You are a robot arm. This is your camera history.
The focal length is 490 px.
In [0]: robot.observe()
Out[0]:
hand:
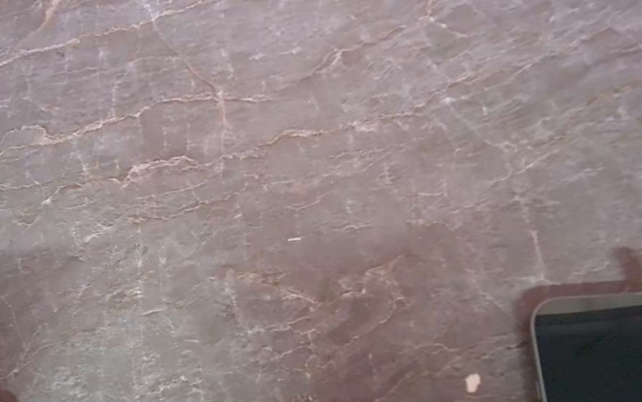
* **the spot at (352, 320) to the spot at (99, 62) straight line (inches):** 9
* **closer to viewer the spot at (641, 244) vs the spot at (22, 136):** spot at (641, 244)
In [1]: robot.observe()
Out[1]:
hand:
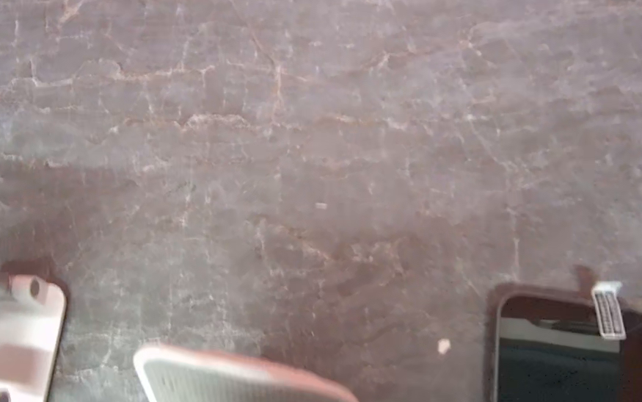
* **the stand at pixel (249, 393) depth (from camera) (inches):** 5
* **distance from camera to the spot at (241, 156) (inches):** 12
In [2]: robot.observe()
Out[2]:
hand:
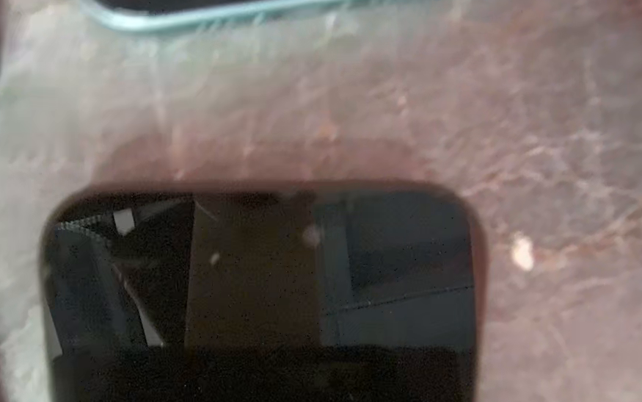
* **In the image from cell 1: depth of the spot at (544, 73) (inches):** 13
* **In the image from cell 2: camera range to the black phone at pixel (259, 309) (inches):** 3
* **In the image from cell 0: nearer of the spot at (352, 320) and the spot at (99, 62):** spot at (352, 320)
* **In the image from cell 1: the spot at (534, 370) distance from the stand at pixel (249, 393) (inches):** 7
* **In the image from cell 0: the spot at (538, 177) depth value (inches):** 10
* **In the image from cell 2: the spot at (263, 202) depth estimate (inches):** 3
